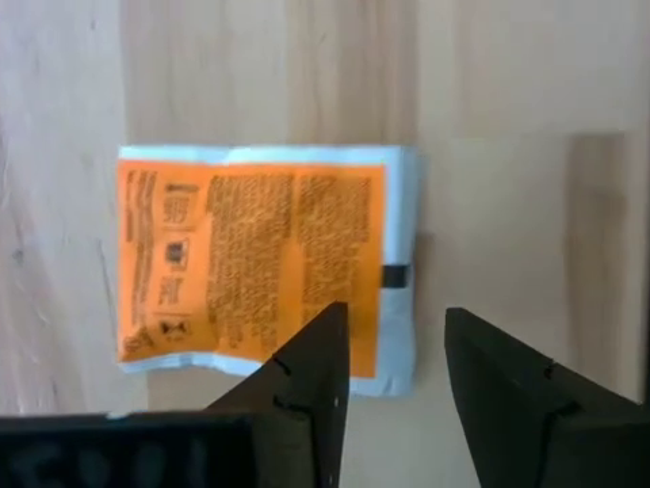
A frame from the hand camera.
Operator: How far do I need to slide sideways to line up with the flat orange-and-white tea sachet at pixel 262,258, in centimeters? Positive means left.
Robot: 3.7
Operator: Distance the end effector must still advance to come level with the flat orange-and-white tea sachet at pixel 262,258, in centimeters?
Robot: 1.4
